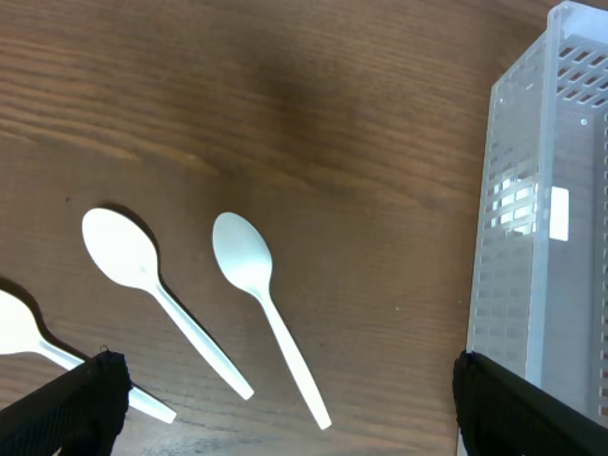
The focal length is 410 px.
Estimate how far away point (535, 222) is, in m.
0.255
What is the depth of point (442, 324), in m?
0.316
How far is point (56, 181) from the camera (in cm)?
29.9
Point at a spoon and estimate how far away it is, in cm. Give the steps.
Position in the image: (240, 247)
Opposite edges: (222, 214), (327, 426)
Apparent size = √((327 − 222)² + (426 − 214)²) = 237 px
True size ≈ 17.1 cm
Distance from the camera = focal length × true size / apparent size = 410 × 17.1 / 237 = 29.6 cm
